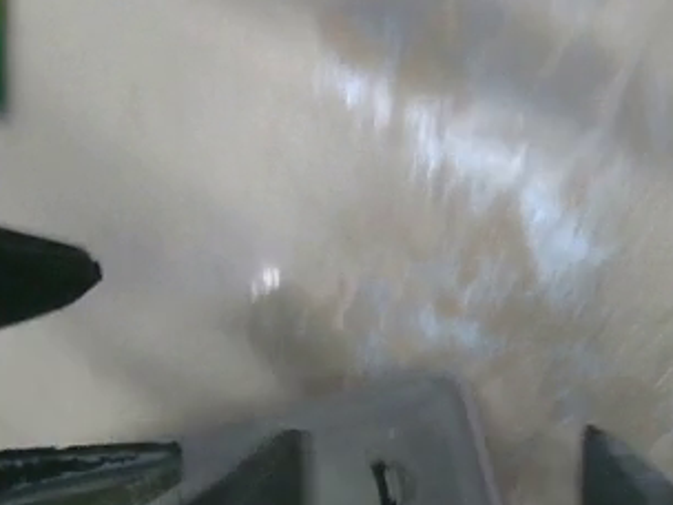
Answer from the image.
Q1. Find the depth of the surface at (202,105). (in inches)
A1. 10.1 inches

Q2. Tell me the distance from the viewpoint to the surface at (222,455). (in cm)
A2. 24.1 centimetres

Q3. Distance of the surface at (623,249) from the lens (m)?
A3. 0.199 metres

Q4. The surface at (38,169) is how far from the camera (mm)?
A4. 285 millimetres

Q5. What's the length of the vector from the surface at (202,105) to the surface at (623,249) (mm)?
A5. 126 millimetres

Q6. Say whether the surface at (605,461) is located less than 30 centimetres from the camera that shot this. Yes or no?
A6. yes

